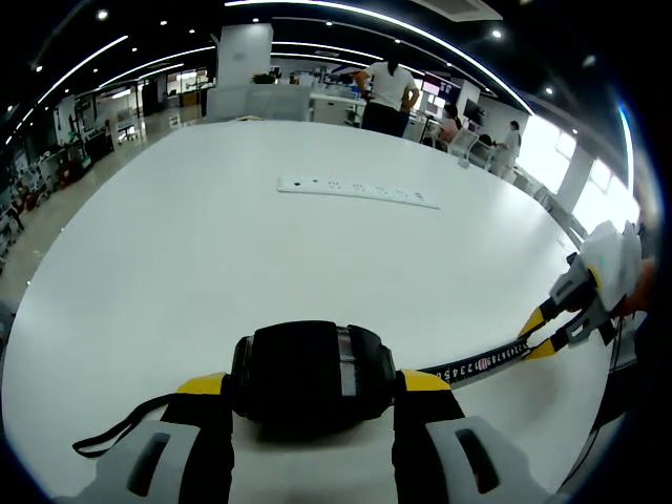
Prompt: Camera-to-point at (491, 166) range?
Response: Close to 276.2 cm.

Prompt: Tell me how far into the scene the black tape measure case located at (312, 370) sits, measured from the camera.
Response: Estimated at 7.5 cm.

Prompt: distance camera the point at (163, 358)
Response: Around 13.4 cm.

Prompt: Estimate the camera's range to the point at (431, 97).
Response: That's 261.1 cm.

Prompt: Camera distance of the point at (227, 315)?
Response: Looks like 17.3 cm.

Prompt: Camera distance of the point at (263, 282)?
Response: Its depth is about 20.2 cm.

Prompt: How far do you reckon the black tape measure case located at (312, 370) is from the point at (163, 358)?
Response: ~14.2 cm

